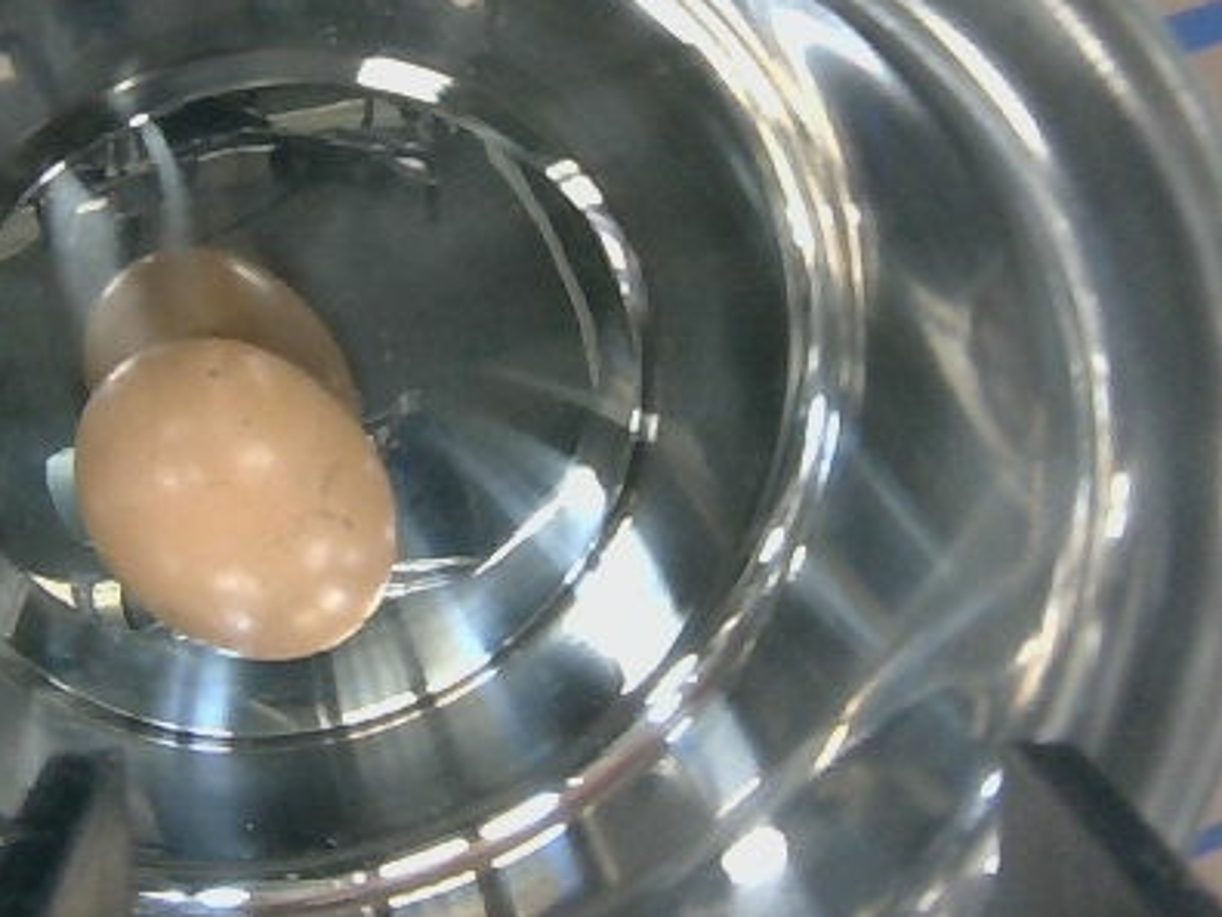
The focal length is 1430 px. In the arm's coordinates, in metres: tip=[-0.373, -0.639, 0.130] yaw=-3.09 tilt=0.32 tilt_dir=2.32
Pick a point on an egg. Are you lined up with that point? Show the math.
Egg: pixel (232, 486)
Where the gripper would land: (382, 373)
Gap right in the image ≈ -0.030 m
Gap up in the image ≈ 0.003 m
Image right, in the arm's axes = (cos(yaw), sin(yaw)) = (cos(-3.09), sin(-3.09)) = (-0.999, -0.052)
Image up, in the arm's axes = (-sin(yaw), cos(yaw)) = (0.052, -0.999)
Move = gap right * image right + gap up * image up = -0.030 * (-0.999, -0.052) + 0.003 * (0.052, -0.999) = (0.030, -0.001) m
New position = tip + move = (-0.373, -0.639) + (0.030, -0.001) = (-0.343, -0.640) m
Length of the move = sqrt(0.030^2 + (-0.001)^2) = 0.030 m
Lined up (within 0.02 m)? 0.030 >= 0.02, so no
